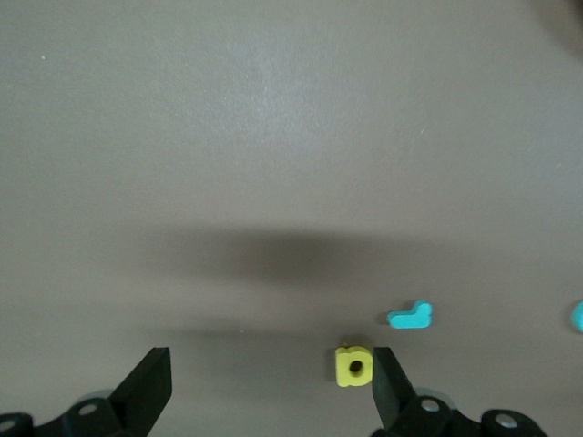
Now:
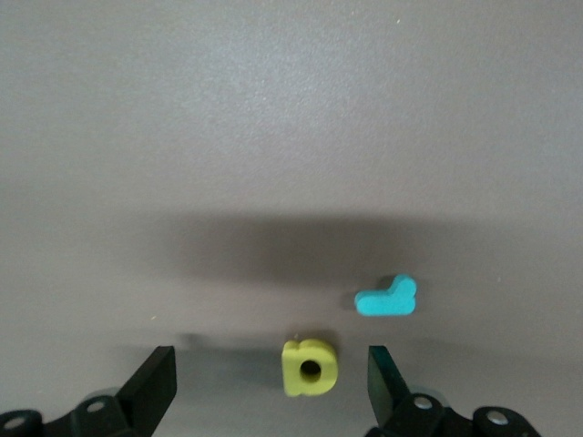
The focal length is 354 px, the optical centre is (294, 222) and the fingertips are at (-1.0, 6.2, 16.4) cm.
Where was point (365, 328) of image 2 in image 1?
[394, 337]
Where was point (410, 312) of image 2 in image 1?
[427, 326]
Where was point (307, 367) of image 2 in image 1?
[353, 366]
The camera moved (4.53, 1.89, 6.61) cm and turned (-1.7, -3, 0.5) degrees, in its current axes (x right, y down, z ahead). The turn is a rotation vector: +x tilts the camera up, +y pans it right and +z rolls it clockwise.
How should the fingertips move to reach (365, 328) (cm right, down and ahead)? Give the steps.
Match in image 1: (394, 337)
Lens distortion: small
Corrected for the turn = (394, 337) rotated by (1.7, 3, -0.5) degrees = (414, 326)
Parallax in x = 414 - 365 = 49 px
Pixels from centre = 414 - 294 = 120 px
Depth = (focal length · move right - pixels from centre · move ahead) / parallax = (354 · 4.53 - 120 · 6.61) / 49 = (1603.62 - 793.2) / 49 = 810.42 / 49 = 16.5 cm
Right of the camera = (x - centre x) · depth / focal length = (365 - 294) · 16.5 / 354 = 3.3 cm
Down from the camera = (y - centre y) · depth / focal length = (328 - 222) · 16.5 / 354 = 4.9 cm
From the fingertips = (right, down, depth) - fingertips = (3.3, 4.9, 16.5) - (-1.0, 6.2, 16.4) = (4.3, -1.3, 0.1) cm
Between the fingers? maybe
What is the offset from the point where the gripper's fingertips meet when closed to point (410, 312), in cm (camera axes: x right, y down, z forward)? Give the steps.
Match in image 1: (427, 326)
Lens distortion: small
Corrected for the turn = (427, 326) rotated by (1.7, 3, -0.5) degrees = (448, 316)
Parallax in x = 448 - 410 = 38 px
Pixels from centre = 448 - 294 = 154 px
Depth = (focal length · move right - pixels from centre · move ahead) / parallax = (354 · 4.53 - 154 · 6.61) / 38 = (1603.62 - 1017.94) / 38 = 585.68 / 38 = 15.4 cm
Right of the camera = (x - centre x) · depth / focal length = (410 - 294) · 15.4 / 354 = 5.0 cm
Down from the camera = (y - centre y) · depth / focal length = (312 - 222) · 15.4 / 354 = 3.9 cm
From the fingertips = (right, down, depth) - fingertips = (5.0, 3.9, 15.4) - (-1.0, 6.2, 16.4) = (6.0, -2.3, -1.0) cm
Between the fingers? no
